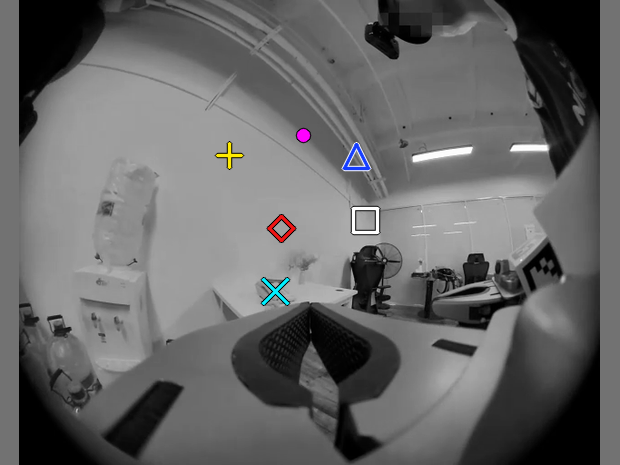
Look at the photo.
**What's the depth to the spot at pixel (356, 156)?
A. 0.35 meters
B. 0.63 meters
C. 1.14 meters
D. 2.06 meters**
D.

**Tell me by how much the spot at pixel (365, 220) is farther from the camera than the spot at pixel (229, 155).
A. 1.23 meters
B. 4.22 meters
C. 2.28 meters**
C.

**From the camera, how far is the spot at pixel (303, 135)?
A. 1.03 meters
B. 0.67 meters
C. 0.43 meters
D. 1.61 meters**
D.

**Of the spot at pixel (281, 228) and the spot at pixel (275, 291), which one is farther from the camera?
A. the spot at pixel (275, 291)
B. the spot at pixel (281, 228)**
B.

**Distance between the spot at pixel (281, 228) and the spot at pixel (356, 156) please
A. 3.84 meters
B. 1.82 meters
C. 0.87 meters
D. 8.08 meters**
B.

